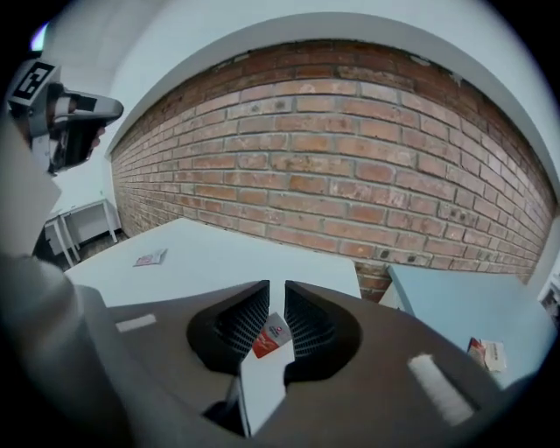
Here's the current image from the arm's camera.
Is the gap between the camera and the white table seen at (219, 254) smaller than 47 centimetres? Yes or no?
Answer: yes
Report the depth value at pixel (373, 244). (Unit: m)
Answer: Depth: 0.330 metres.
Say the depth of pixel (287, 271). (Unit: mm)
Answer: Somewhere near 322 millimetres.
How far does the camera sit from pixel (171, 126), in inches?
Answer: 16.6 inches, roughly.
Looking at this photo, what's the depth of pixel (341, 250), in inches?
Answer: The depth is 14.7 inches.
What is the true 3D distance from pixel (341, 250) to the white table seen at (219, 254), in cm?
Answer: Looks like 36.6 centimetres.
